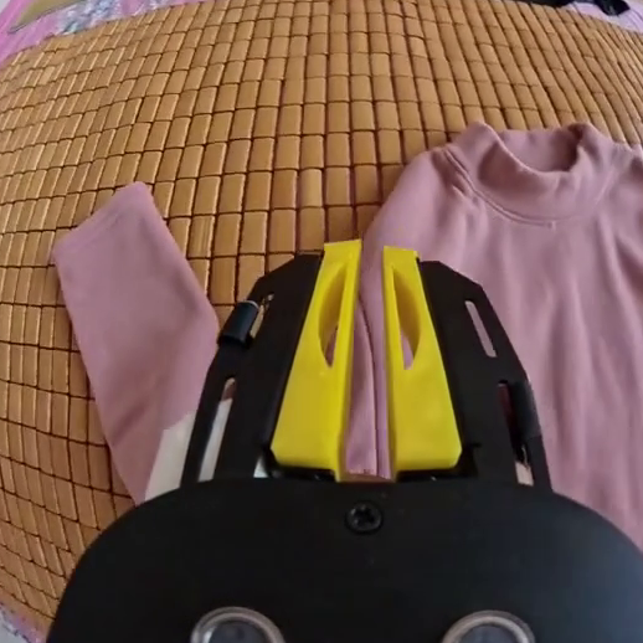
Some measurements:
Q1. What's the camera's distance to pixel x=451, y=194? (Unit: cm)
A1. 26.5 cm from the camera.

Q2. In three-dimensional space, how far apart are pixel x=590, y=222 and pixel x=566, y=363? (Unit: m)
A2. Roughly 0.138 m in a straight line.

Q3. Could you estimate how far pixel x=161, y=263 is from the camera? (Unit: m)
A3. Looks like 0.291 m.

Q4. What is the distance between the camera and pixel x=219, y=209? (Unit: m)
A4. Its depth is about 0.296 m.

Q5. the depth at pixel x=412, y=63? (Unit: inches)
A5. I'd estimate 12.3 in.

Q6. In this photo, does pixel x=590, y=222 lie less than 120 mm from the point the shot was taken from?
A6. no

